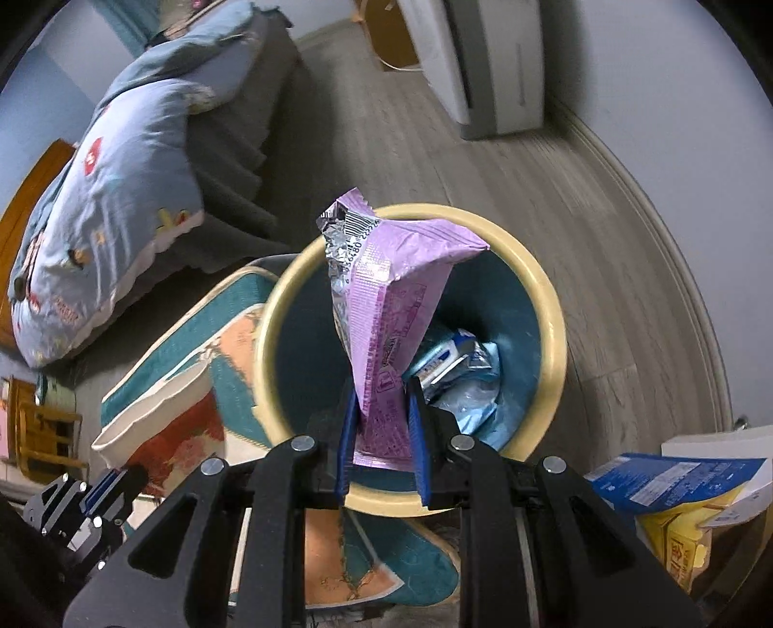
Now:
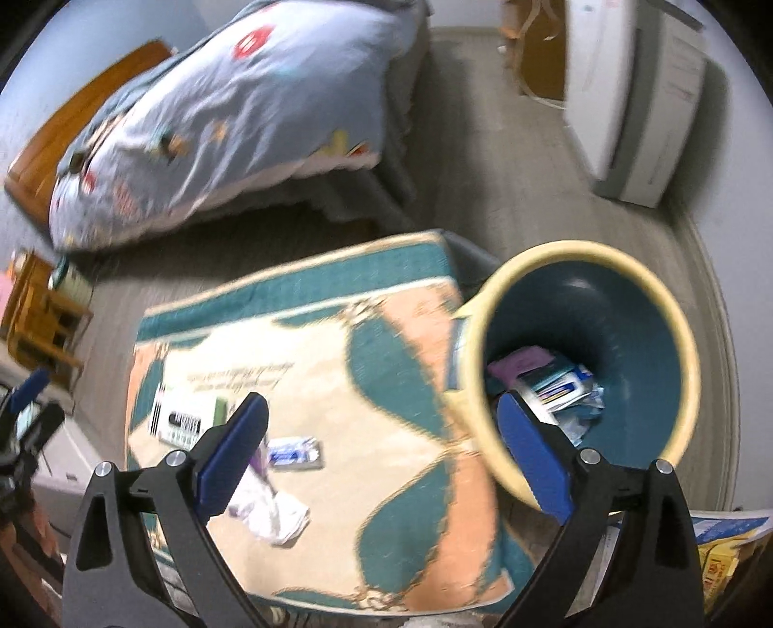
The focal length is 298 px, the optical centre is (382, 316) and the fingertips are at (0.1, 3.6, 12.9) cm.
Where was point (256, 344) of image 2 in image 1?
[162, 402]
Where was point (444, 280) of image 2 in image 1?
[255, 308]
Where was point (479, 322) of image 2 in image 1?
[262, 341]
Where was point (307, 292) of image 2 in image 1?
[180, 349]
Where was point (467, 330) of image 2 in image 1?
[256, 350]
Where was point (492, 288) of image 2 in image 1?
[269, 308]
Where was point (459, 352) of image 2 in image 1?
[254, 371]
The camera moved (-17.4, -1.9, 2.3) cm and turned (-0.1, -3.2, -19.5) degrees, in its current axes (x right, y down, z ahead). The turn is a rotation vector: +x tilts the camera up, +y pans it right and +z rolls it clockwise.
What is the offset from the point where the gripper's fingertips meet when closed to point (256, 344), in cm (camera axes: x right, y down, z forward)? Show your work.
Match in image 1: (162, 402)
Lens distortion: too large to triangulate
Depth by eye ≈ 32.3 cm
Right of the camera ≈ -14.6 cm
Down from the camera ≈ 3.2 cm
Offset = (right, down, depth) - fingertips = (-14.6, 3.2, 32.3) - (0.1, 3.6, 12.9) = (-14.7, -0.4, 19.4) cm
Would the fingertips close on that exact spot? no
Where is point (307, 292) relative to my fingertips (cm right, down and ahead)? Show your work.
Match in image 1: (180, 349)
Lens distortion: too large to triangulate
Depth by eye ≈ 33.4 cm
Right of the camera ≈ -8.6 cm
Down from the camera ≈ -2.7 cm
Offset = (right, down, depth) - fingertips = (-8.6, -2.7, 33.4) - (0.1, 3.6, 12.9) = (-8.7, -6.3, 20.5) cm
Would the fingertips close on that exact spot? no
